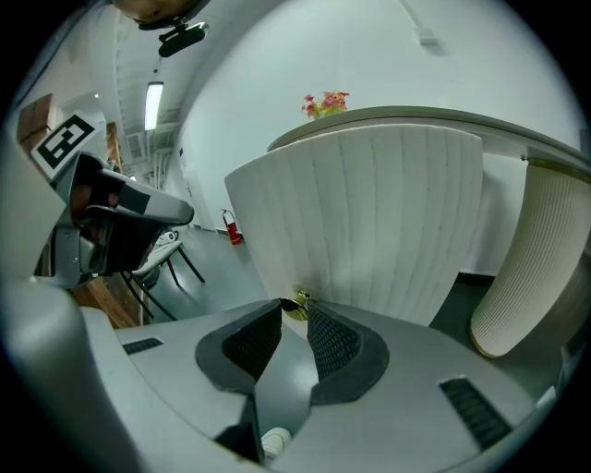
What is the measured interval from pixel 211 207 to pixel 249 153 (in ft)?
4.965

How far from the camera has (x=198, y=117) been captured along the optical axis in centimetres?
139.2

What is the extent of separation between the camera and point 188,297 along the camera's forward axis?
3.143ft

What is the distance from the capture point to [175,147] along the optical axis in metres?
2.346

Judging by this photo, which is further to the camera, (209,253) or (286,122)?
(209,253)

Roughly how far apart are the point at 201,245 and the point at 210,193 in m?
0.859

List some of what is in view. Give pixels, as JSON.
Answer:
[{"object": "small brass knob", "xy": [297, 303]}]

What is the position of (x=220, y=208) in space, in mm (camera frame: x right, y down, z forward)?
(-1139, -380, 1968)

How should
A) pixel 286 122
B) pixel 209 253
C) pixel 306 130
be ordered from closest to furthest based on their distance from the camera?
pixel 306 130 → pixel 286 122 → pixel 209 253

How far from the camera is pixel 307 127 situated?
0.185 meters

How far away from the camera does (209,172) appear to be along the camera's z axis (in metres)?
1.748

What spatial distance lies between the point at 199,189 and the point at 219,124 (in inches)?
56.72

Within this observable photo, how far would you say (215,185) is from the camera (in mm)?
1776

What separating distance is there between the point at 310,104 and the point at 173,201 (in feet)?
1.679

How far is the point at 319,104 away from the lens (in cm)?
35.1

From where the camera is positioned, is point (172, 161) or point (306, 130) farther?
point (172, 161)

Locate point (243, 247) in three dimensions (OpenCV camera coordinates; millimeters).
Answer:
(-642, 175, 1677)

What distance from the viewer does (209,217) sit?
247.7 centimetres
